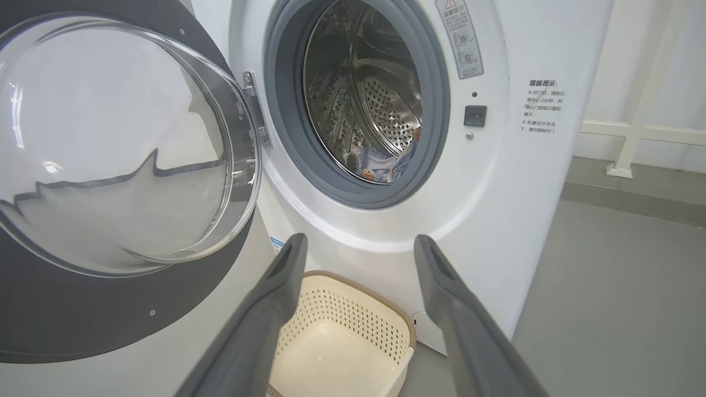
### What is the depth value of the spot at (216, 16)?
41.9 cm

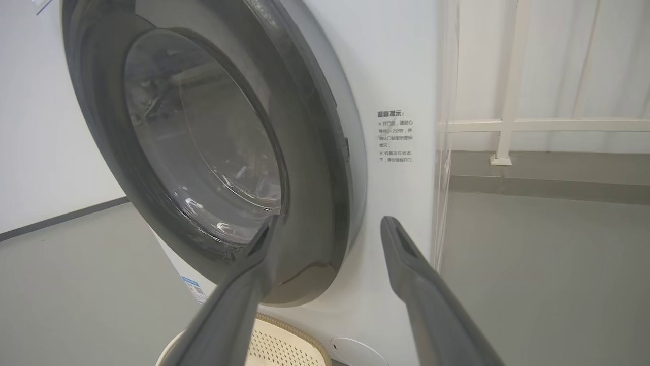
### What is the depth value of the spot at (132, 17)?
24.0 cm

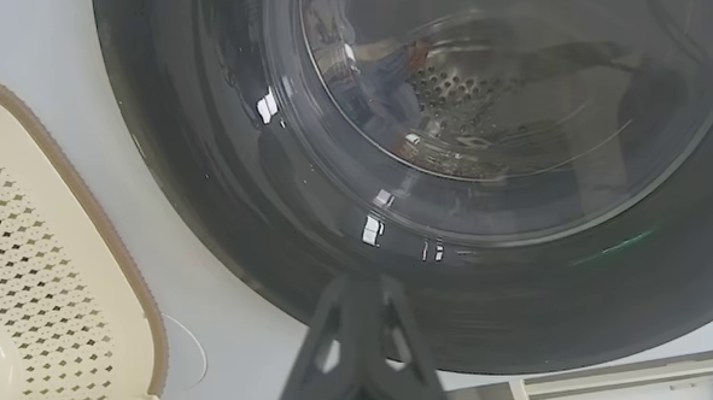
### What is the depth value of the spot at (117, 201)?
47.2 cm

